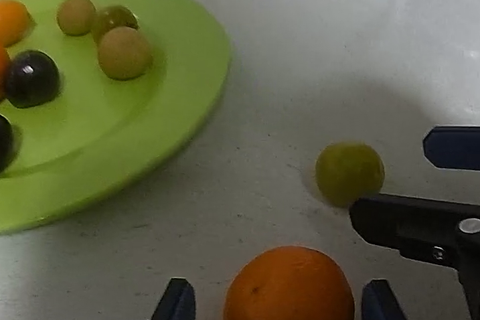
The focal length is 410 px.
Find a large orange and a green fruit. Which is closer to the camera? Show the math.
Large orange: pixel (290, 309), depth ≈ 10.2 cm
Green fruit: pixel (348, 173), depth ≈ 16.5 cm
Comparison: 10.2 < 16.5
Closer: large orange
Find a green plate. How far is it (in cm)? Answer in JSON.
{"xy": [176, 105], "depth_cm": 18.2}
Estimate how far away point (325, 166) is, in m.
0.168
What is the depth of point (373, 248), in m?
0.166
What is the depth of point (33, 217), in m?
0.130
